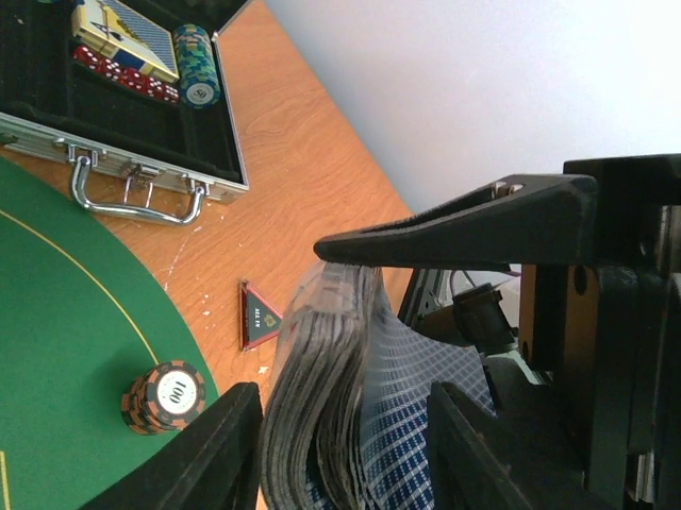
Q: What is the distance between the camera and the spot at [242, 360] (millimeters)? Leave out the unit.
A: 354
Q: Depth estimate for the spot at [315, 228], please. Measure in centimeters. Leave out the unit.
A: 52.5
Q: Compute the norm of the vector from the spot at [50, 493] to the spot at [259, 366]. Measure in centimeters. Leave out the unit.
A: 17.1
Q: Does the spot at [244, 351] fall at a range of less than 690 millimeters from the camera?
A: Yes.
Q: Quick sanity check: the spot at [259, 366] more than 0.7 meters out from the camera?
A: No.
